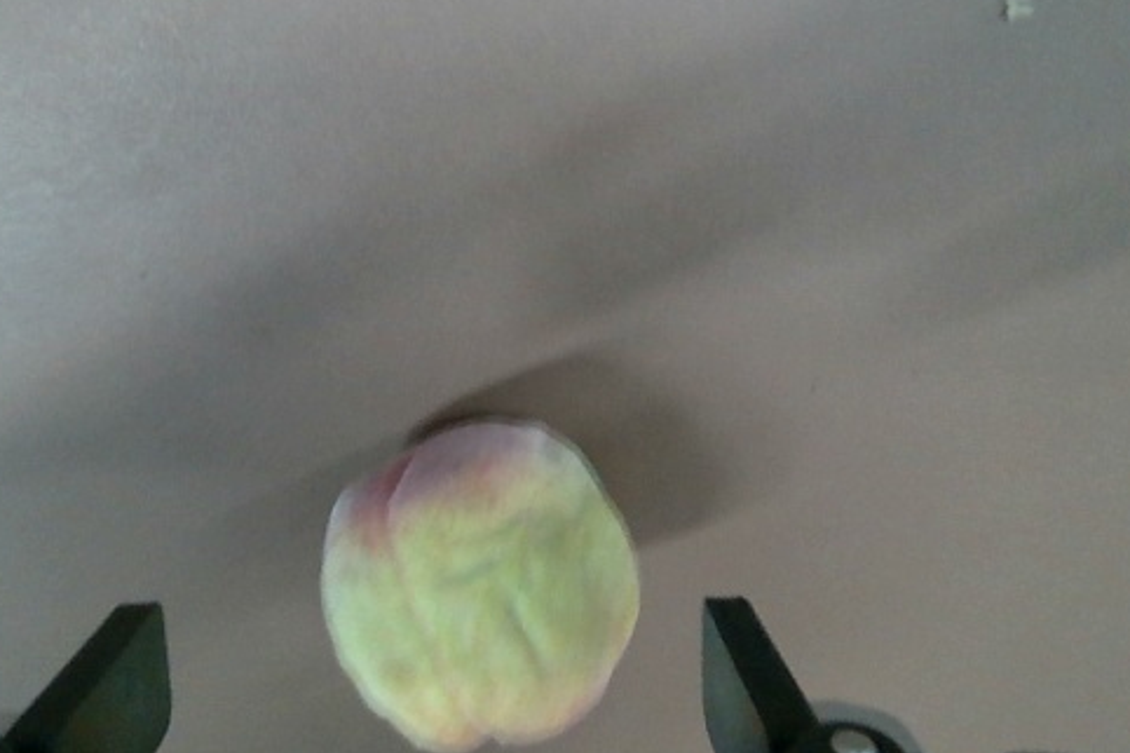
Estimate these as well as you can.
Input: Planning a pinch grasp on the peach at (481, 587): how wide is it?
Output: 72 millimeters
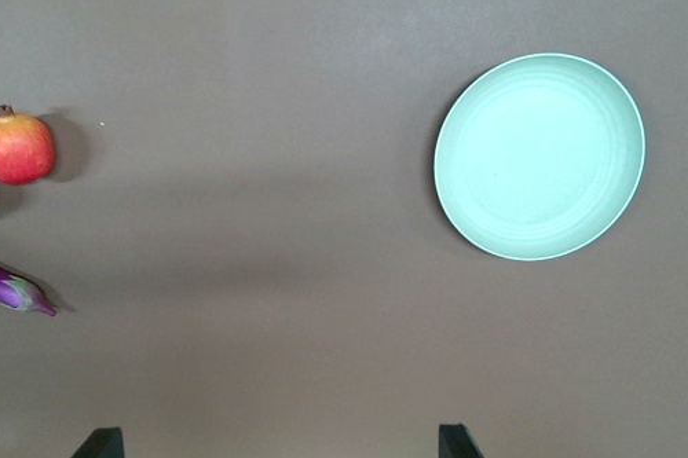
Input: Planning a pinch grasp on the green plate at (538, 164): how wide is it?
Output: 225 millimeters
